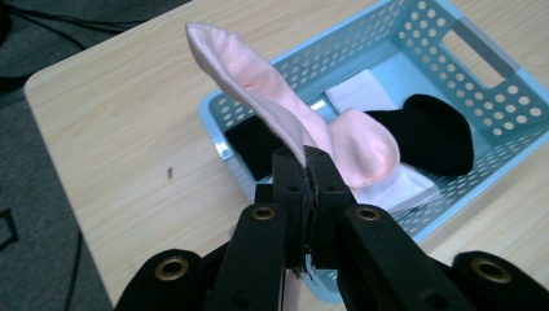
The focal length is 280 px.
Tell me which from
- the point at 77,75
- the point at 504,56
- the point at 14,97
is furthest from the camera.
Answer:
the point at 14,97

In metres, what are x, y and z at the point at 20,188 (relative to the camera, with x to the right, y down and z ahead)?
(-0.884, 0.114, 0.969)

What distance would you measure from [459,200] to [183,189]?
0.902 ft

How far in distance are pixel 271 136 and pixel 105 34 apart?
1.22 m

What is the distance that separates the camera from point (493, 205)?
1.052 feet

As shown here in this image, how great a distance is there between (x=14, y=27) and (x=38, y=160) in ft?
2.12

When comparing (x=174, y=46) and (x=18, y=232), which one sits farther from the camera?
(x=18, y=232)

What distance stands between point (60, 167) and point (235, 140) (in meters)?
0.21

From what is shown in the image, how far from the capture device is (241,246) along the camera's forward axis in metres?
0.06

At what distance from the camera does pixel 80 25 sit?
1.19 m

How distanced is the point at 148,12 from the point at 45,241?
3.180ft

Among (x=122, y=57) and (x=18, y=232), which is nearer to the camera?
(x=122, y=57)

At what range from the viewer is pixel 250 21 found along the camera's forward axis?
39.4cm

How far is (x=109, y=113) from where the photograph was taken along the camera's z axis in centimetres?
35.1

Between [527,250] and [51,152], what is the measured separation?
55.7cm

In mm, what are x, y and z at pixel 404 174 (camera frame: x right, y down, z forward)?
(135, 19, 290)

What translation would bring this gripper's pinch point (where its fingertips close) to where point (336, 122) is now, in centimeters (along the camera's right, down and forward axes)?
(5.2, -4.1, 17.0)

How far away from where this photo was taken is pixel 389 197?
0.29 m

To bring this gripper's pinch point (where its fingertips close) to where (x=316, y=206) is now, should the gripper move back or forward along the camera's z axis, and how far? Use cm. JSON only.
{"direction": "back", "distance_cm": 2.9}

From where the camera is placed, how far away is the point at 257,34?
1.273 feet

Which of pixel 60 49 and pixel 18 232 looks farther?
pixel 60 49

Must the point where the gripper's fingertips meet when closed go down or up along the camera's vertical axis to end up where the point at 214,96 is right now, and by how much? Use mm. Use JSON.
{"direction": "up", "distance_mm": 63}

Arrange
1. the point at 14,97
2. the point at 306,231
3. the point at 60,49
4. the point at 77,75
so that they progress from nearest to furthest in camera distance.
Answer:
the point at 306,231, the point at 77,75, the point at 14,97, the point at 60,49

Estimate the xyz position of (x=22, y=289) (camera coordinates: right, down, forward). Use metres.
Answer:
(-0.785, 0.417, 0.871)

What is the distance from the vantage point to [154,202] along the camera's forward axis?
1.040 feet

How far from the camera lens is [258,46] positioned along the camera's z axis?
382 mm

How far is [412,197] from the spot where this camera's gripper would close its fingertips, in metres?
0.22
